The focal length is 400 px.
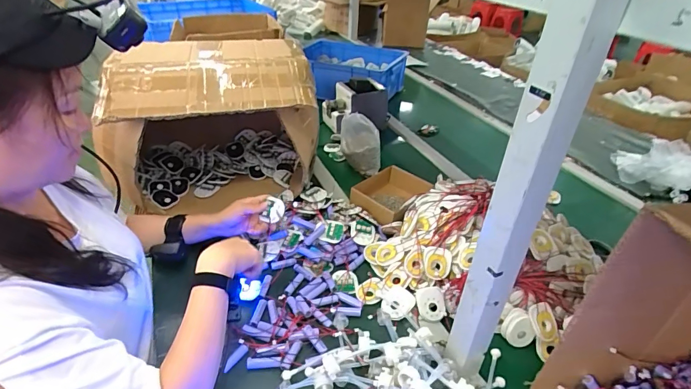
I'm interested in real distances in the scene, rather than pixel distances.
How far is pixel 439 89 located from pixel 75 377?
71.50 inches

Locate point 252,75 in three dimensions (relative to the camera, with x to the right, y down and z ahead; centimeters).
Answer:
(-20.0, -25.3, 85.9)

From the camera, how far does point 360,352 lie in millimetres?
602

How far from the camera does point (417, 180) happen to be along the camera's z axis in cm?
104.2

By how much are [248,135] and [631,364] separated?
98.8 centimetres

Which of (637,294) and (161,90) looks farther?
(161,90)

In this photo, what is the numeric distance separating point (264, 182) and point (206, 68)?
1.017 ft

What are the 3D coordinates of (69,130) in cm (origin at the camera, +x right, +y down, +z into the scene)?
(-31.7, -7.3, 46.1)

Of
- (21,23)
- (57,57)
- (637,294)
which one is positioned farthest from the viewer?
(637,294)

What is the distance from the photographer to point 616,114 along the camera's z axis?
88.34 inches

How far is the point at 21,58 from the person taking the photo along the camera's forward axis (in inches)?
15.22

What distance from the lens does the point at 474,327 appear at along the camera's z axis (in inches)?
21.31

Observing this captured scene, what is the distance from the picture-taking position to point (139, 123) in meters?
0.767

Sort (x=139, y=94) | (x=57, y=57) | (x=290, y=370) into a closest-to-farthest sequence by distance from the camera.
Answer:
(x=57, y=57)
(x=290, y=370)
(x=139, y=94)

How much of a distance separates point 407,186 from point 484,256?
23.37 inches

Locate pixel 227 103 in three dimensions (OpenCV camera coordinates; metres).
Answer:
(-0.238, -0.183, 0.809)

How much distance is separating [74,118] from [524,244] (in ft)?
1.771

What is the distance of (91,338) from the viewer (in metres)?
0.467

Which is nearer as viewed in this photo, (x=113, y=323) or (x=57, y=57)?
(x=57, y=57)

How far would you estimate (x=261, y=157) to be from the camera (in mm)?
1093

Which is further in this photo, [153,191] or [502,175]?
[153,191]

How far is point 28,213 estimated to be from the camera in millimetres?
502

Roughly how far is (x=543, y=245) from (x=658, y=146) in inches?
30.39
